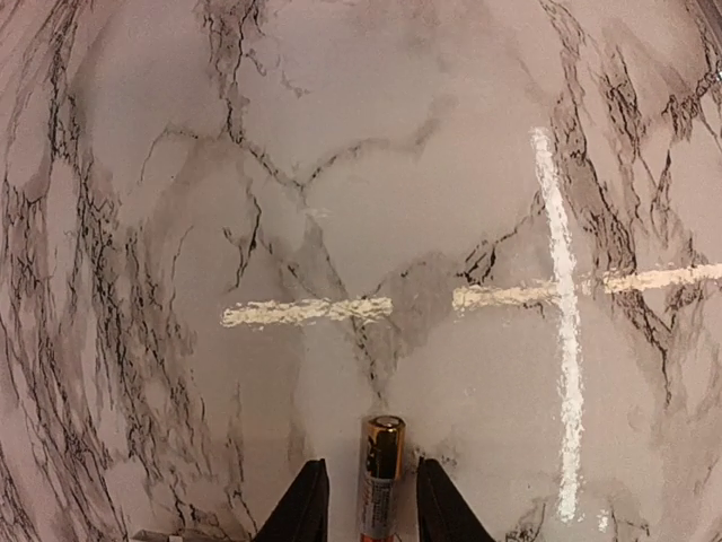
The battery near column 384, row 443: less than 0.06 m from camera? no
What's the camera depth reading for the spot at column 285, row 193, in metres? about 0.115 m
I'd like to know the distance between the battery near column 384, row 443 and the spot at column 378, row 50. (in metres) about 0.124 m
